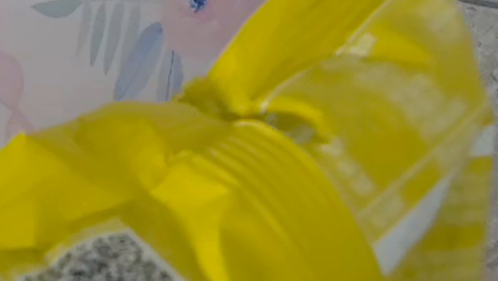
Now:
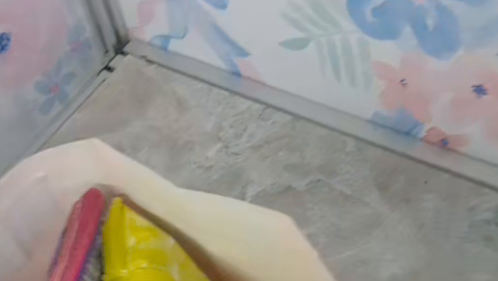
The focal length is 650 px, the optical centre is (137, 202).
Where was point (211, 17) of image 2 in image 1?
out of view
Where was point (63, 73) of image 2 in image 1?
hidden
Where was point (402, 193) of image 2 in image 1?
out of view
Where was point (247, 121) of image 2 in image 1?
out of view
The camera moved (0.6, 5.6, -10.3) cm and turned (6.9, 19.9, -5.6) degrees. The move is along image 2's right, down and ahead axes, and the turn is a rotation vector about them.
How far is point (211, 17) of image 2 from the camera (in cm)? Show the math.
Same point in image 1: out of view, so can't triangulate
Depth ≈ 72.7 cm
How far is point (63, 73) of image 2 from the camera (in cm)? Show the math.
Same point in image 1: hidden, so can't triangulate
Depth ≈ 84.0 cm
